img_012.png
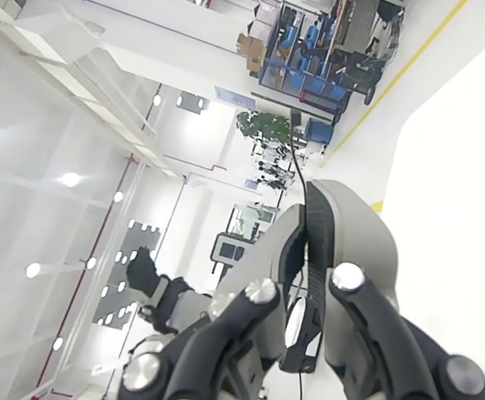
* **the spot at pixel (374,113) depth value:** 3.5 m.
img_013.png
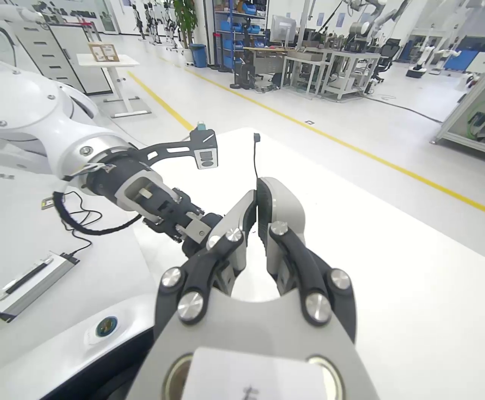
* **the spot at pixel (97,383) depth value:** 0.4 m.
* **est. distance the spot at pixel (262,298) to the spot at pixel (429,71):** 8.0 m.
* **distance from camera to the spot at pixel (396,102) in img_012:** 2.9 m.
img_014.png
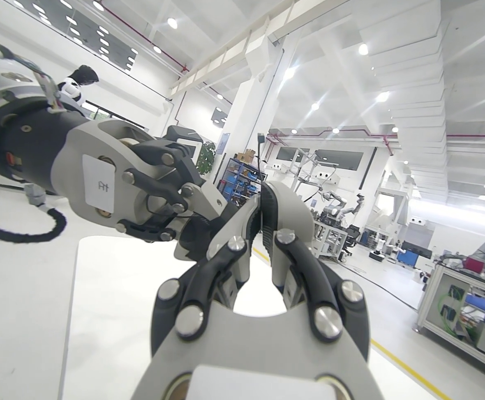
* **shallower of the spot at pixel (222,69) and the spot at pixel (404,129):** The spot at pixel (404,129).
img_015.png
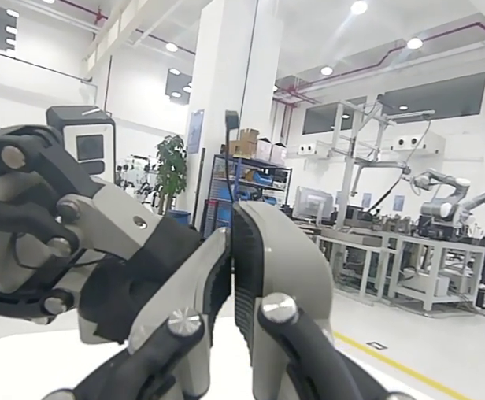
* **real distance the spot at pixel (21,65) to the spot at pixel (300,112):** 5.8 m.
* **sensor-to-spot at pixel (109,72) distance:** 7.7 m.
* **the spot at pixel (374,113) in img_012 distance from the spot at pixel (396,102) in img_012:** 0.6 m.
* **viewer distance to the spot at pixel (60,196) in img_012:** 6.5 m.
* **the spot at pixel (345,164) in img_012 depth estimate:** 4.1 m.
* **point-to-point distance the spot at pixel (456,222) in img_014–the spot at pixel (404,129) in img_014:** 3.9 m.
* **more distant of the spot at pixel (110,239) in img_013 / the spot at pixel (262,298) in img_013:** The spot at pixel (110,239) in img_013.
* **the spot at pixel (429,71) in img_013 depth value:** 5.1 m.
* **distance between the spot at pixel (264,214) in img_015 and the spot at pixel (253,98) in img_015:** 5.5 m.
